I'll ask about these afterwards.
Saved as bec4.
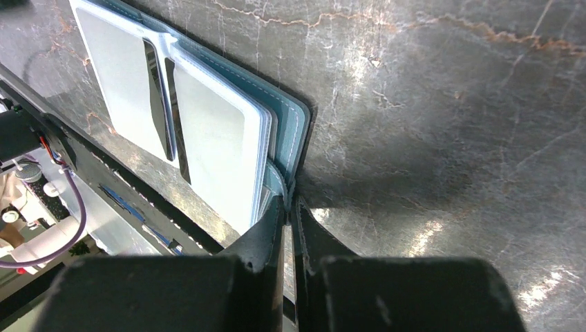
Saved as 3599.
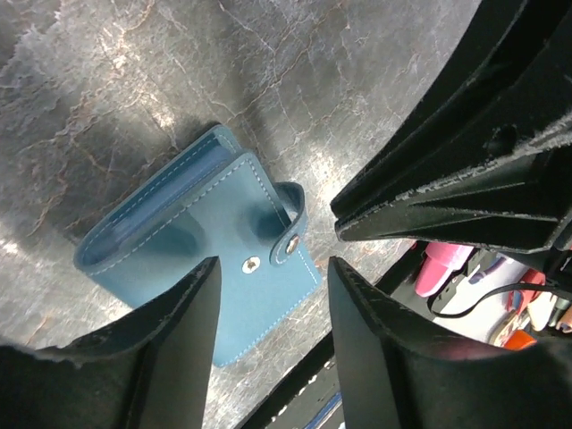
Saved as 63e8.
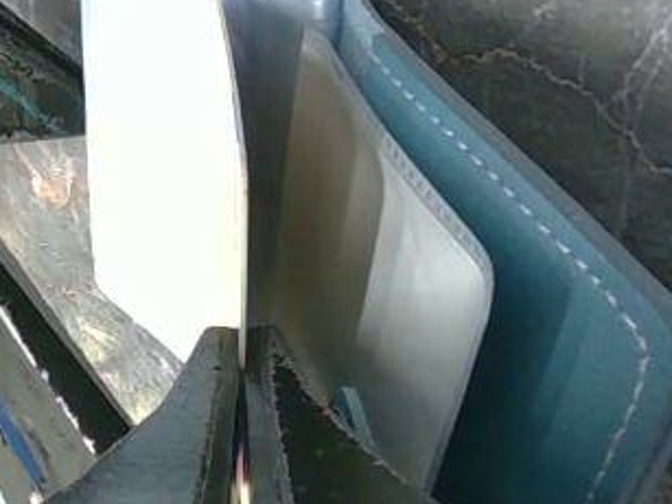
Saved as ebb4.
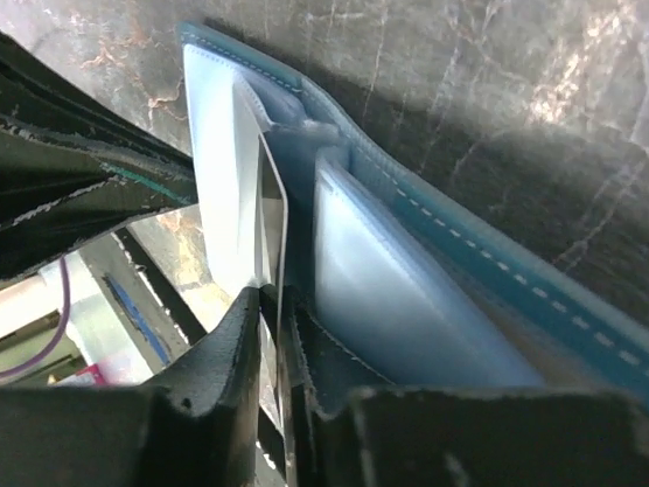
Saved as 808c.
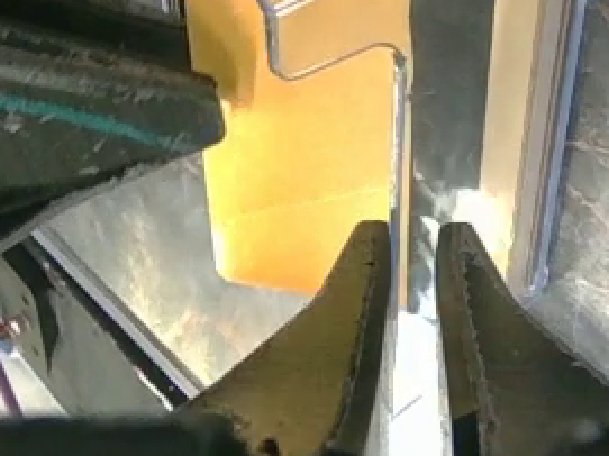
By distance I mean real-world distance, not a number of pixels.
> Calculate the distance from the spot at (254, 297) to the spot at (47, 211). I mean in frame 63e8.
around 5.5 inches
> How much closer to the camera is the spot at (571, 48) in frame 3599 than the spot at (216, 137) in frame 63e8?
2.6 inches
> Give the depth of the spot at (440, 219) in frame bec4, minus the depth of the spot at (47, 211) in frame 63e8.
-6.4 inches
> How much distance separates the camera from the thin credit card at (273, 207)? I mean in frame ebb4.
around 4.7 inches
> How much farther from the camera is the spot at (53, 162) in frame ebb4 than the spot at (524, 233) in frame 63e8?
1.0 inches
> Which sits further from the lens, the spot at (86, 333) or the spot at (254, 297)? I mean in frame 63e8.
the spot at (86, 333)
